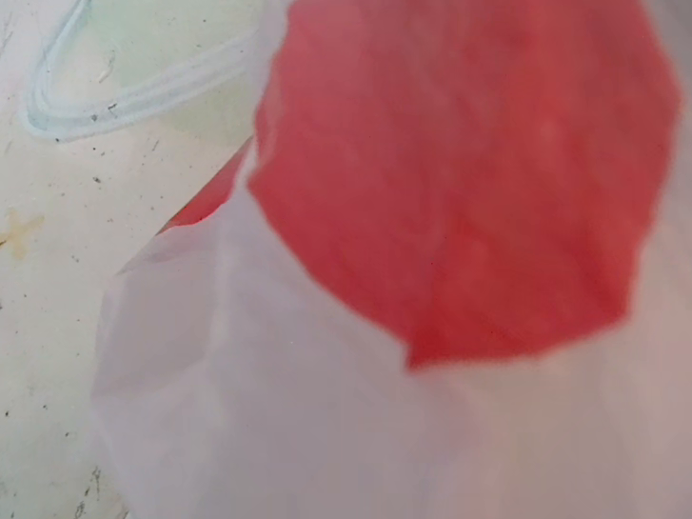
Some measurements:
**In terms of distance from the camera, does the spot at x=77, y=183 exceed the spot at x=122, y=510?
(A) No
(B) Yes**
B

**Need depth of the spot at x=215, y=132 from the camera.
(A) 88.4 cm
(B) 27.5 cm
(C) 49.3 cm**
B

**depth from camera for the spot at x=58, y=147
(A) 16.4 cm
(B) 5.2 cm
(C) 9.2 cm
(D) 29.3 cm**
D

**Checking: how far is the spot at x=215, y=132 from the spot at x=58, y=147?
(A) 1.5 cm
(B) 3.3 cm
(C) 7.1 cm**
C

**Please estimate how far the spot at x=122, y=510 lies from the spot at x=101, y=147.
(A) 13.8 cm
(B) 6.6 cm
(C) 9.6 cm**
A

